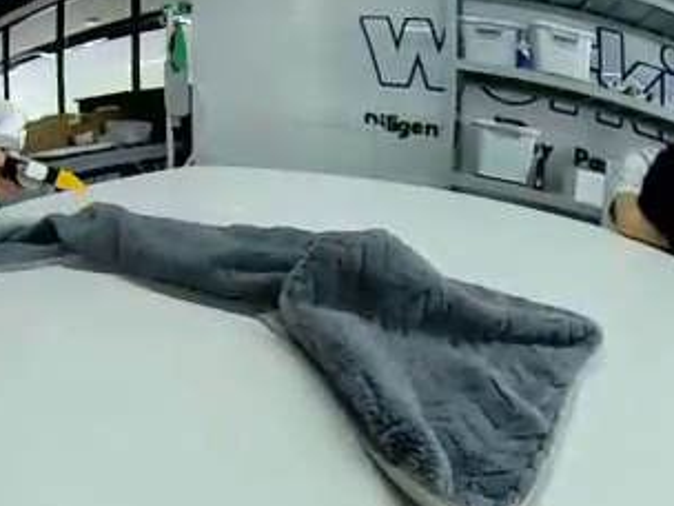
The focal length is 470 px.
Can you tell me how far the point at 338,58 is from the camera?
2660 mm

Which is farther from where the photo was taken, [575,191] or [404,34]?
[404,34]

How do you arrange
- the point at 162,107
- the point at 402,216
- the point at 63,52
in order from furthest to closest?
the point at 63,52
the point at 162,107
the point at 402,216

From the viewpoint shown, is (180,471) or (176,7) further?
(176,7)

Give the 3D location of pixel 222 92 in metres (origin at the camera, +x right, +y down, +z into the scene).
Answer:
(-0.685, -1.066, 2.856)

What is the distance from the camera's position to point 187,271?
38.1cm

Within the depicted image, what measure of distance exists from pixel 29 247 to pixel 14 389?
11.26 inches

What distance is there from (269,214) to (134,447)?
1.749 ft

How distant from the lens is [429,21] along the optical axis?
2482 mm

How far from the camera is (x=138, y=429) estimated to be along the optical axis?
0.678 feet

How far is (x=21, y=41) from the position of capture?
3890 mm

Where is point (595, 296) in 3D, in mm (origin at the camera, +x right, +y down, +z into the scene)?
(304, 34, 486)

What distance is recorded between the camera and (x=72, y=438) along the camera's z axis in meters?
0.192

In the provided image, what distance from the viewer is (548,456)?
0.214 meters

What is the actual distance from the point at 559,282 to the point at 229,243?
37.6 centimetres

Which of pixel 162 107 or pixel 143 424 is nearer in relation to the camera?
pixel 143 424

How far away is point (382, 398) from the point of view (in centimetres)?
21.6

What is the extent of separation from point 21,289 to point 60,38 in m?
4.691

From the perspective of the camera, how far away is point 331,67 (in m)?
2.681

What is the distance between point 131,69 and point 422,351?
164.03 inches

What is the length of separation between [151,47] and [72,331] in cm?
397.7

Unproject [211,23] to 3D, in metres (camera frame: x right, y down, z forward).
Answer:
(-0.734, -1.568, 2.784)

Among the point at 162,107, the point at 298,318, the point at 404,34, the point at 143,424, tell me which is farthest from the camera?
the point at 162,107
